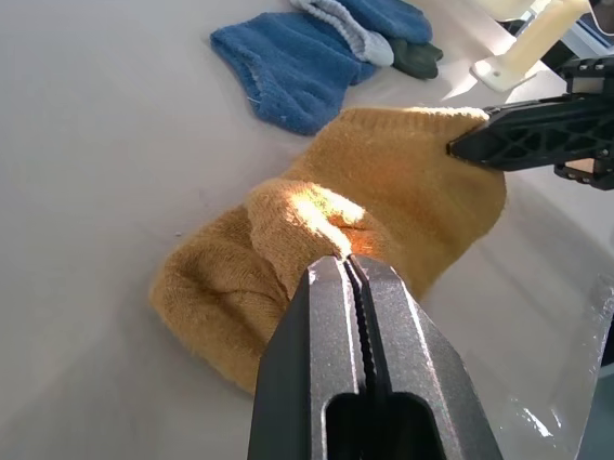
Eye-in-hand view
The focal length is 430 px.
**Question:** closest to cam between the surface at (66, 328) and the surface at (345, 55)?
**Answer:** the surface at (66, 328)

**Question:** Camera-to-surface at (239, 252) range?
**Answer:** ~6 inches

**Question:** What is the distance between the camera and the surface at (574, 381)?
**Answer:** ~10 inches

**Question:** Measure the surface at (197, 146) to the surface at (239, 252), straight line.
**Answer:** ~4 inches

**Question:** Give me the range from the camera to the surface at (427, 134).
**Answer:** ~8 inches

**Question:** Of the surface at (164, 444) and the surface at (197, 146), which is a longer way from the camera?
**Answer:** the surface at (197, 146)

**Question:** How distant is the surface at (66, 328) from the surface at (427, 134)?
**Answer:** ~7 inches

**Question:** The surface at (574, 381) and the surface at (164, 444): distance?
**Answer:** ~9 inches

